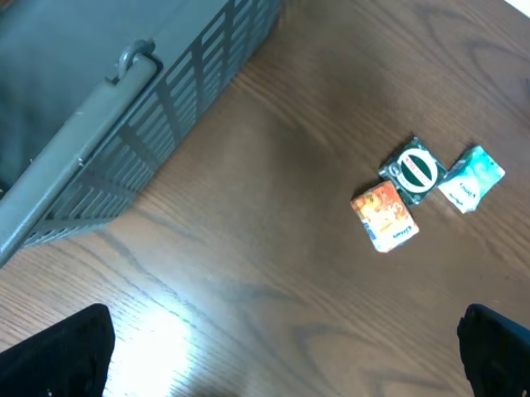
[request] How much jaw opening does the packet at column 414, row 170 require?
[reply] About 6.3 cm, judging by the image.
